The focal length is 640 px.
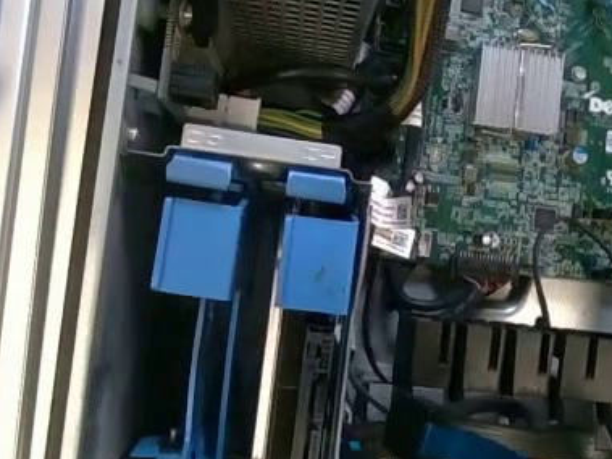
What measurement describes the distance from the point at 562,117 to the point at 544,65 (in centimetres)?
2.9

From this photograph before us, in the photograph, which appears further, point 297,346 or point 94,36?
point 94,36

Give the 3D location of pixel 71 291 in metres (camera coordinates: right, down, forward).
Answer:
(-0.058, 0.015, 0.164)

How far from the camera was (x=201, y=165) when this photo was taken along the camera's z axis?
0.173 metres

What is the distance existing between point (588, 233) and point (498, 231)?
0.148ft

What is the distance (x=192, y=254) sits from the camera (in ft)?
0.581

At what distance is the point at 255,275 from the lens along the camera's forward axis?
202mm

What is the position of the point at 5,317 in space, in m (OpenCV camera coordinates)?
(-0.150, 0.044, 0.335)

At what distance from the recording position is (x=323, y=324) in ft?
0.603

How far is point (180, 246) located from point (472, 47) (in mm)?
206

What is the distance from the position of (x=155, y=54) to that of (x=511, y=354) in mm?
168

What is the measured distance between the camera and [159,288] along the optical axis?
17.6cm

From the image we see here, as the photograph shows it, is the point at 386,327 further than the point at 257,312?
Yes

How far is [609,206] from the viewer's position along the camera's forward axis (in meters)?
0.316

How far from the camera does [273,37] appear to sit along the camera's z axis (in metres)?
0.255

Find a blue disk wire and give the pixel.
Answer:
(478, 453)

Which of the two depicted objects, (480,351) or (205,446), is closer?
(205,446)

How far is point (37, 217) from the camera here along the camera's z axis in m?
0.335
